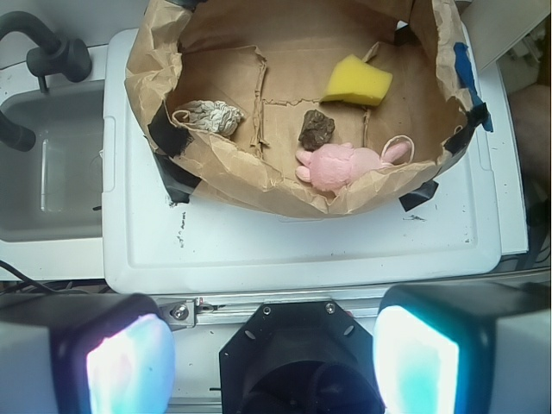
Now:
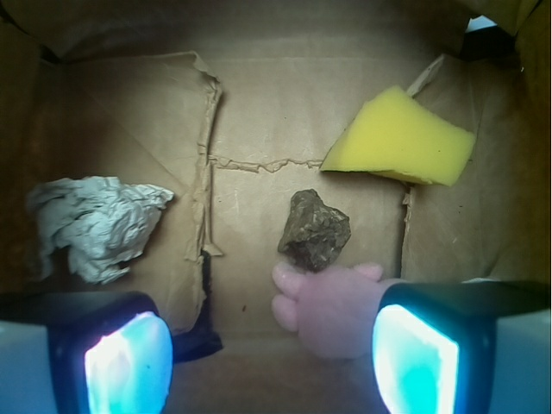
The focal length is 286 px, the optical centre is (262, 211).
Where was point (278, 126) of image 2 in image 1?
[296, 83]
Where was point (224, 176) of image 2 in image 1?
[269, 108]
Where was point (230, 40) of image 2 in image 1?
[270, 41]
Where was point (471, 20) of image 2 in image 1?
[397, 24]
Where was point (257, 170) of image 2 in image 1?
[286, 104]
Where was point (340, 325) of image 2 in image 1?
[331, 163]
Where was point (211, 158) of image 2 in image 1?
[262, 98]
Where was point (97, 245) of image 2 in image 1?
[215, 125]
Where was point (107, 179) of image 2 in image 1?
[214, 102]
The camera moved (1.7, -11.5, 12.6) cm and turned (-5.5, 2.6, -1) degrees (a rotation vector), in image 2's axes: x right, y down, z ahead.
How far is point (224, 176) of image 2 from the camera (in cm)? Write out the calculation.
Match in image 1: (269, 108)
Lens distortion: small
With the camera's turn undone = (269, 108) rotated by (5.5, -2.6, 1) degrees = (258, 76)
Disparity in y = 76 - 176 = -100 px
Pixels from centre = 76 - 211 = -135 px
Depth = (focal length * move down - pixels from centre * move ahead) / disparity = (286 * (-11.5) - (-135) * 12.6) / (-100) = (-3289 - (-1701)) / (-100) = -1588 / (-100) = 15.9 cm
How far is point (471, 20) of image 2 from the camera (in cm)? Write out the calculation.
Match in image 1: (397, 24)
Lens distortion: too large to triangulate
Depth: about 14.4 cm
